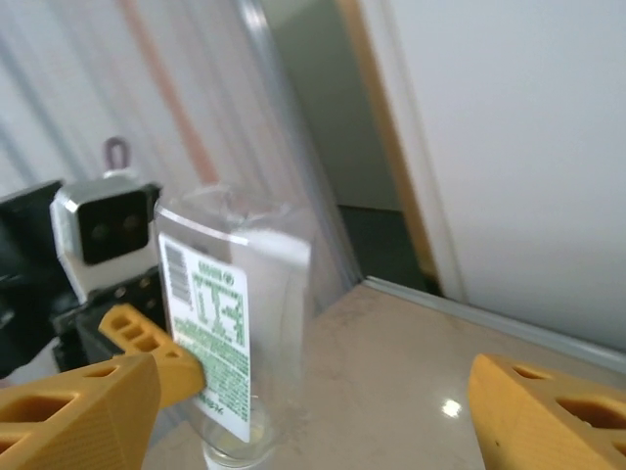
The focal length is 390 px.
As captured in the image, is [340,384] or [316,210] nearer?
[340,384]

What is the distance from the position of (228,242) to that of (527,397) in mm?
106

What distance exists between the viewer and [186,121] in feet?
2.694

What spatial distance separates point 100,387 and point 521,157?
0.692 meters

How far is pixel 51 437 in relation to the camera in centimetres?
5.8

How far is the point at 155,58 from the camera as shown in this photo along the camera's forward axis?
0.772 m

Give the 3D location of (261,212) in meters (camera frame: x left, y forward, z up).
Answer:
(0.020, 0.156, 0.008)

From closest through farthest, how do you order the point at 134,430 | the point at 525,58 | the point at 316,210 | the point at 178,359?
the point at 134,430 → the point at 178,359 → the point at 525,58 → the point at 316,210

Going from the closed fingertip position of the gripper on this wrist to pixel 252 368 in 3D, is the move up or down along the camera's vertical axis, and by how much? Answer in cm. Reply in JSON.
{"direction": "down", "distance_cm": 2.3}

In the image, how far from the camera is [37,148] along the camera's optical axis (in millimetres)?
685

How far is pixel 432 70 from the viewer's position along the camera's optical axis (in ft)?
2.209

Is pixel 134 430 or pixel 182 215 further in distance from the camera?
pixel 182 215

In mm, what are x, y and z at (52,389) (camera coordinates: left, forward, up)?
(49, 72, -30)

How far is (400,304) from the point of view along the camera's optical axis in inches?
35.77

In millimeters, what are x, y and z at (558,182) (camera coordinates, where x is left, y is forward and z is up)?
(-389, 601, 79)

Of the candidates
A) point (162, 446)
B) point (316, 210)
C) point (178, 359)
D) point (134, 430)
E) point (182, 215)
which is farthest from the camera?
point (316, 210)

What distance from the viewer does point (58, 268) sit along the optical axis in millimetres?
266

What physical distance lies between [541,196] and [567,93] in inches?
6.77

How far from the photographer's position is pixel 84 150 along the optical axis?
72.5 cm

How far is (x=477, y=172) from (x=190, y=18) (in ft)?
2.170

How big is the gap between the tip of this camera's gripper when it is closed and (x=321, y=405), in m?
0.689

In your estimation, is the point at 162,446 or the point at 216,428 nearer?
the point at 216,428

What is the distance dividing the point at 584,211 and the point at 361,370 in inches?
18.78

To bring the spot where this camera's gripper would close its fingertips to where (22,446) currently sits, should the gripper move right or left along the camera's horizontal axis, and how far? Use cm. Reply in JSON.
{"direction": "left", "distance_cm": 4.3}

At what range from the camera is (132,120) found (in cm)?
76.4

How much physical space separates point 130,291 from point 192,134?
0.665 meters

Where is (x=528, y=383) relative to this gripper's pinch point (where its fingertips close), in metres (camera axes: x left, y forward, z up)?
(-0.042, -0.019, 0.005)
